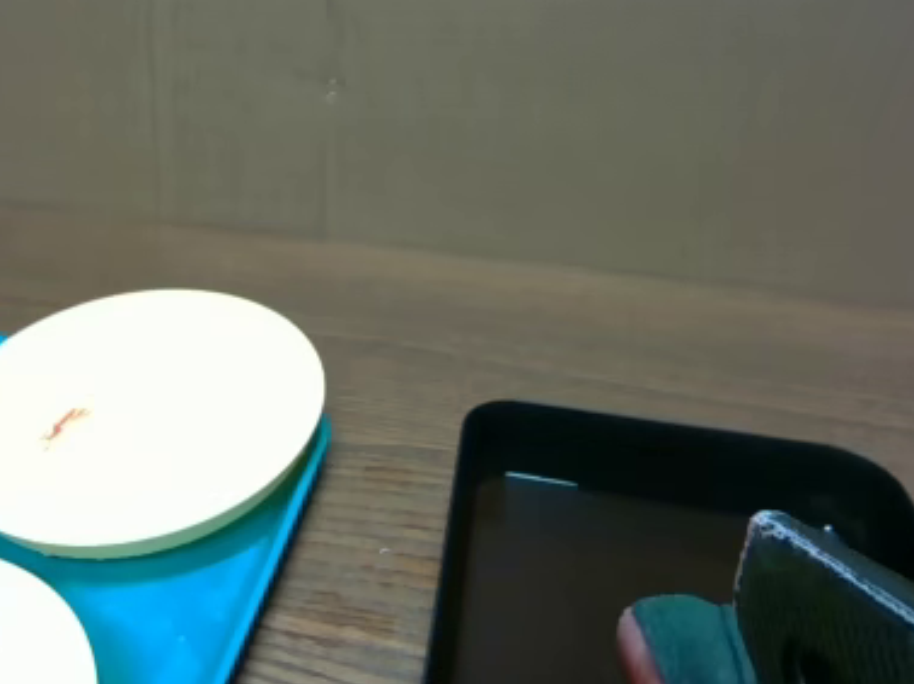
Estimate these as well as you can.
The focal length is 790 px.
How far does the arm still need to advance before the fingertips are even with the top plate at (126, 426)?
0.259 m.
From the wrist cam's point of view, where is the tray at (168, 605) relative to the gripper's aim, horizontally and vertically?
Left by 0.077 m, down by 0.182 m.
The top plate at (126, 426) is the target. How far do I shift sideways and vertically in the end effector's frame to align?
Left by 0.120 m, down by 0.171 m.
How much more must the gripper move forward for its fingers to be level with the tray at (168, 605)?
0.155 m.
